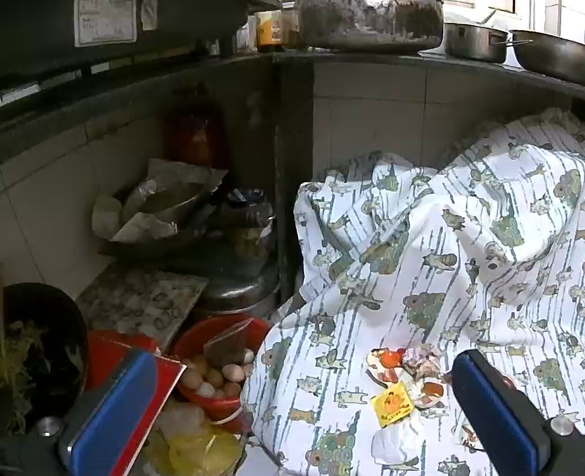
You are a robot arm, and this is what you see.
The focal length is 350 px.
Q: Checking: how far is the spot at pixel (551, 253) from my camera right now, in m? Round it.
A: That's 0.49 meters.
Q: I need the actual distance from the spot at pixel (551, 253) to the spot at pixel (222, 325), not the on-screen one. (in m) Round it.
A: Around 0.69 meters, point to point.
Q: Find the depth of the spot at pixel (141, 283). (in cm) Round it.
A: The depth is 74 centimeters.
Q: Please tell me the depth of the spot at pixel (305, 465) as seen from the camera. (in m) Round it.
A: Around 0.39 meters.
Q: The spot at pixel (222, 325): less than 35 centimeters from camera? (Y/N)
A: N.
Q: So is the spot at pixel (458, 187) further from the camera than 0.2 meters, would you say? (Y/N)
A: Y.
